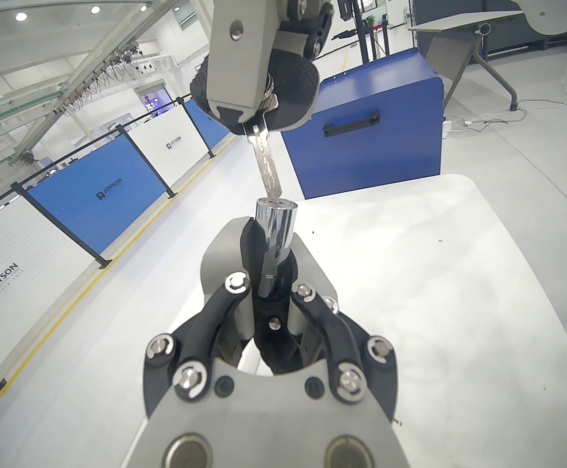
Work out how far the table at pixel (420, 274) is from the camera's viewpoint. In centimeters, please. Approx. 35.3cm
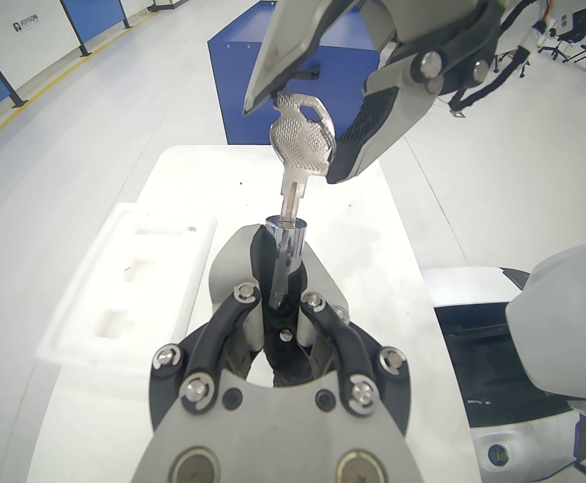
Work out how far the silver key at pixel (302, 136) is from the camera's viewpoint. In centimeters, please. Approx. 8.8cm
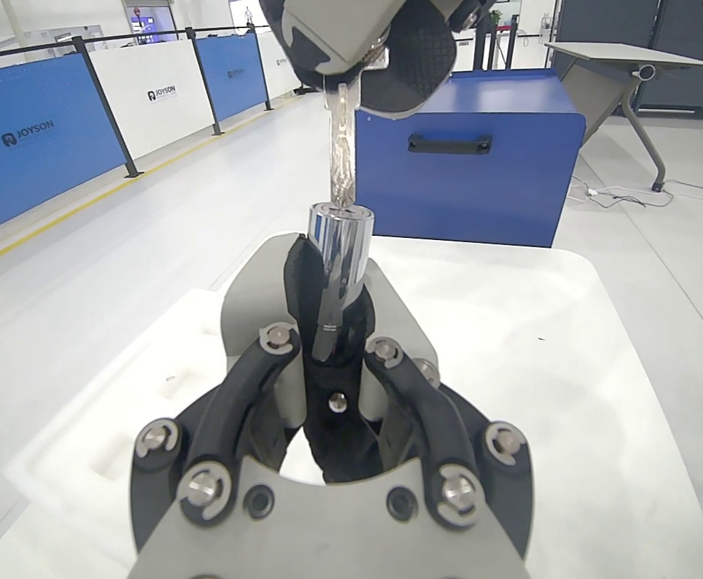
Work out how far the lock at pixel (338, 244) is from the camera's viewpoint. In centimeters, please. Approx. 10.2cm
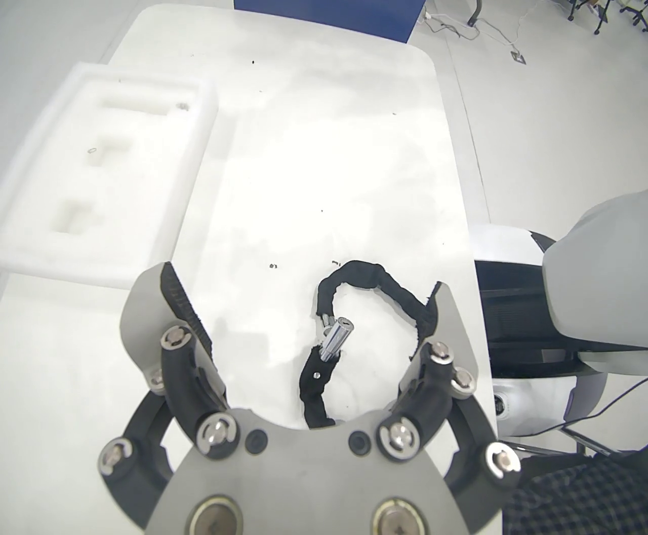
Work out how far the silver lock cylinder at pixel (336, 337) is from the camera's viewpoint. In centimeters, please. Approx. 23.4cm
